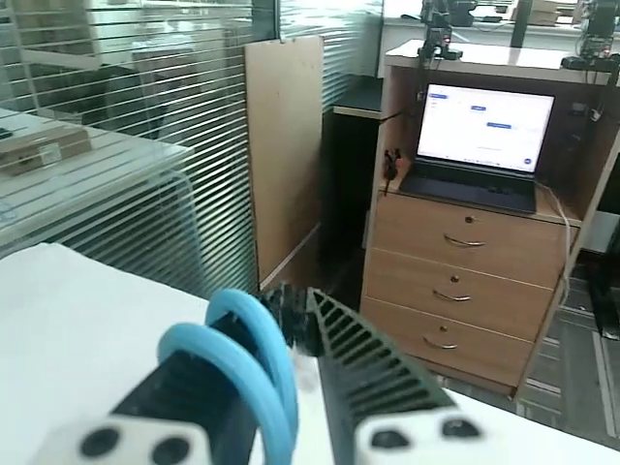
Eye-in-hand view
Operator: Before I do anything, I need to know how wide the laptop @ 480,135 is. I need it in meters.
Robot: 0.320m
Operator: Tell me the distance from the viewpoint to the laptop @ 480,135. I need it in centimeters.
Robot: 121.2cm
